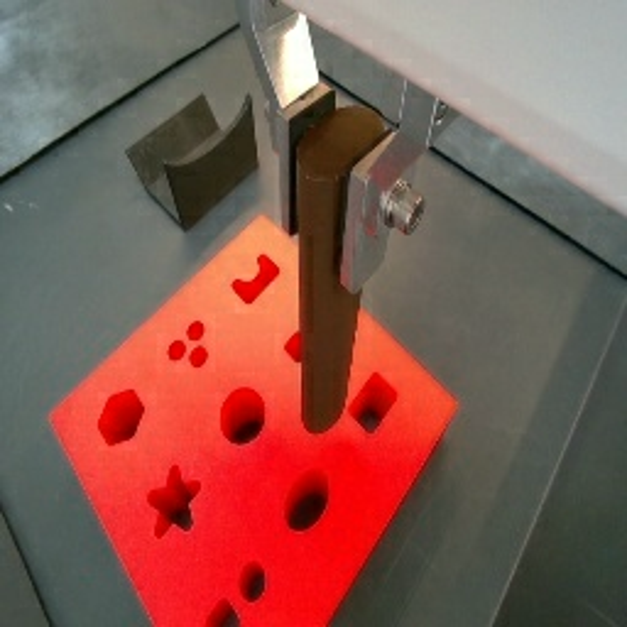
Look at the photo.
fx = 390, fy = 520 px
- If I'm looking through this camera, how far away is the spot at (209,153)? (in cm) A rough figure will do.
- 42 cm
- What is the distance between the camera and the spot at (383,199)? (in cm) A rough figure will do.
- 11 cm
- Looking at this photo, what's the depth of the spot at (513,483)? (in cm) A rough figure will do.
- 32 cm
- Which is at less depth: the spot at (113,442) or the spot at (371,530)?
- the spot at (371,530)
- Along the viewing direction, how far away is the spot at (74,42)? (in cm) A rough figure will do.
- 53 cm
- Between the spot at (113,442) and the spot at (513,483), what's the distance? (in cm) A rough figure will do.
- 33 cm
